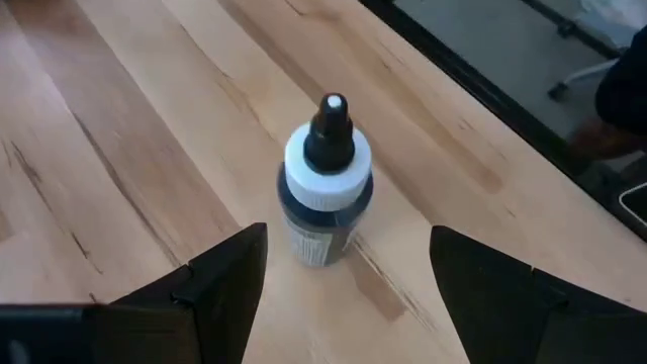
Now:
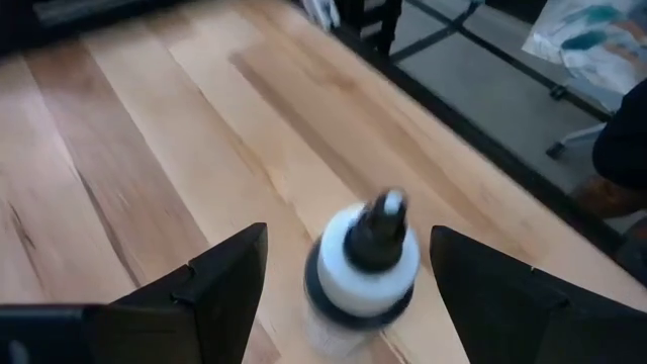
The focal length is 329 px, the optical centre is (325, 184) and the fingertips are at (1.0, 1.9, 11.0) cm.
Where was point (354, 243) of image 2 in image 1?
[311, 146]
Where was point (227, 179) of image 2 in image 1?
[216, 115]
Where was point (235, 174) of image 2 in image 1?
[222, 110]
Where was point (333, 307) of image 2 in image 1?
[302, 208]
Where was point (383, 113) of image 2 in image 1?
[366, 47]
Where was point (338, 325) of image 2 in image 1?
[309, 225]
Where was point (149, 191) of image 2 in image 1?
[142, 129]
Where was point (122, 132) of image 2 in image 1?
[110, 72]
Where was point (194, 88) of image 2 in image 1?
[177, 24]
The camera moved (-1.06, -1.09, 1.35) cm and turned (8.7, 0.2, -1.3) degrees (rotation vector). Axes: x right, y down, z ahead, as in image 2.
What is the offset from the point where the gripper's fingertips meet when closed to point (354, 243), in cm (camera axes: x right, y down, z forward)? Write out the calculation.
Match in image 1: (311, 146)
Lens distortion: small
Corrected for the turn = (311, 146) rotated by (-8.7, -0.2, 1.3) degrees = (310, 196)
Parallax in y = 196 - 243 = -47 px
Pixels from centre = 196 - 184 = 12 px
Depth = (focal length × move down - pixels from centre × move ahead) / parallax = (329 × (-1.09) - 12 × 1.35) / (-47) = (-358.61 - 16.2) / (-47) = -374.81 / (-47) = 8.0 cm
Right of the camera = (x - centre x) × depth / focal length = (354 - 325) × 8.0 / 329 = 0.7 cm
Down from the camera = (y - centre y) × depth / focal length = (243 - 184) × 8.0 / 329 = 1.4 cm
From the fingertips = (right, down, depth) - fingertips = (0.7, 1.4, 8.0) - (1.0, 1.9, 11.0) = (-0.3, -0.5, -3.0) cm
Would the fingertips close on that exact spot? maybe
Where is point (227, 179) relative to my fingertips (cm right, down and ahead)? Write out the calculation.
Match in image 1: (216, 115)
Lens distortion: small
Corrected for the turn = (216, 115) rotated by (-8.7, -0.2, 1.3) degrees = (218, 163)
Parallax in y = 163 - 179 = -16 px
Pixels from centre = 163 - 184 = -21 px
Depth = (focal length × move down - pixels from centre × move ahead) / parallax = (329 × (-1.09) - (-21) × 1.35) / (-16) = (-358.61 - (-28.35)) / (-16) = -330.26 / (-16) = 20.6 cm
Right of the camera = (x - centre x) × depth / focal length = (227 - 325) × 20.6 / 329 = -6.1 cm
Down from the camera = (y - centre y) × depth / focal length = (179 - 184) × 20.6 / 329 = -0.3 cm
From the fingertips = (right, down, depth) - fingertips = (-6.1, -0.3, 20.6) - (1.0, 1.9, 11.0) = (-7.1, -2.2, 9.6) cm
Would the fingertips close on that exact spot? no
